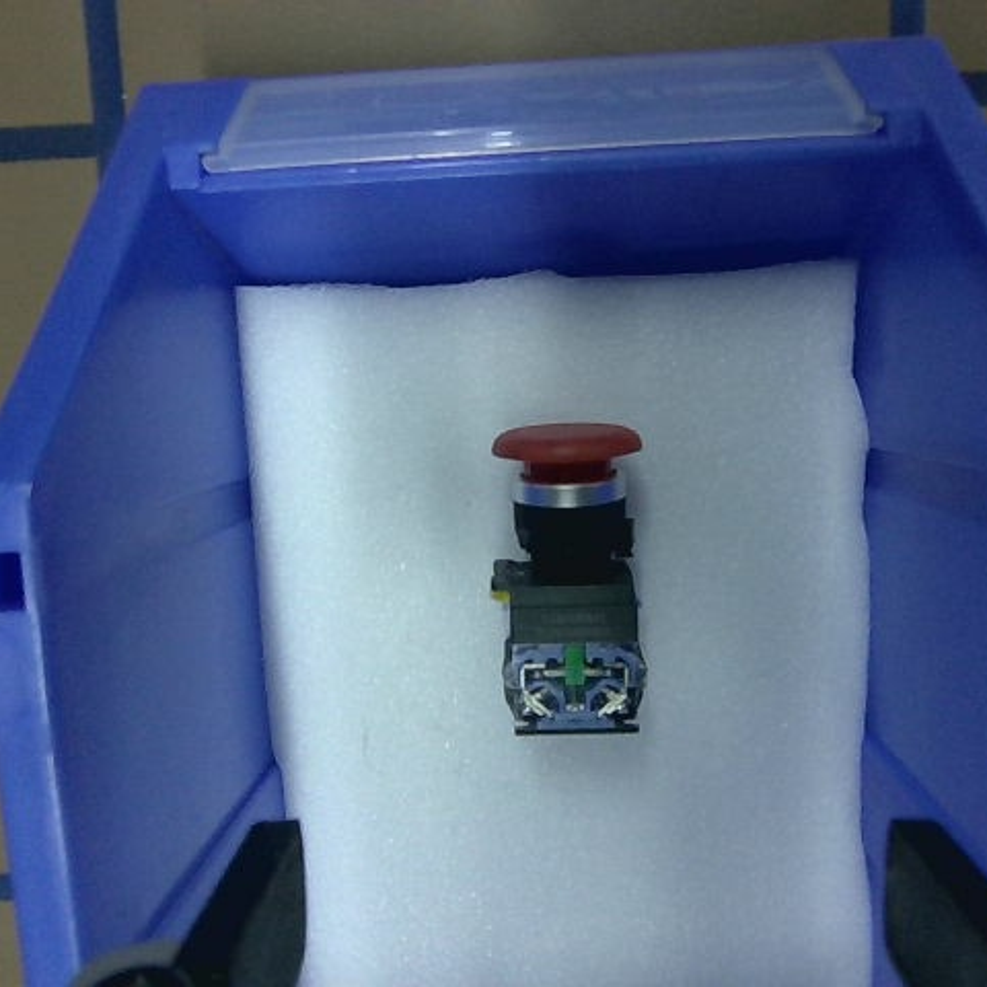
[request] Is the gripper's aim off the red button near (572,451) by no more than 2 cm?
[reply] Nope
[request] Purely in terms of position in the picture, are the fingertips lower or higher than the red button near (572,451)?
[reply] Lower
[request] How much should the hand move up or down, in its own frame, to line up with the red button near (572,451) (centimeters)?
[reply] Up by 6 cm
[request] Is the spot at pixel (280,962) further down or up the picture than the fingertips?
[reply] Down
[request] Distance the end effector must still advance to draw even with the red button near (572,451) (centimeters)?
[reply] 8 cm
